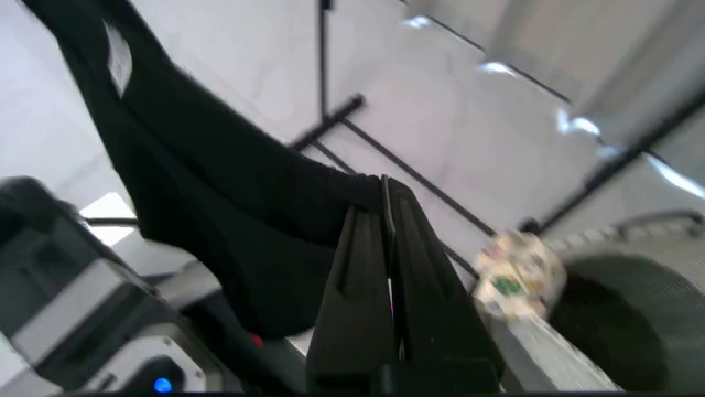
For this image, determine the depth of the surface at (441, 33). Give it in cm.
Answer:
Approx. 149 centimeters
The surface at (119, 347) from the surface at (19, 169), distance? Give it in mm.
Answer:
Approx. 993 millimeters
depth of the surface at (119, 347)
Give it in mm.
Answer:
Approx. 453 millimeters
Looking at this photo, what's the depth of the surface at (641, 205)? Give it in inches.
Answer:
Approx. 46 inches
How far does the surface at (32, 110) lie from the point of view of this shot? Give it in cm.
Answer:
Approx. 117 centimeters
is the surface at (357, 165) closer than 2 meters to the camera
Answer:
Yes
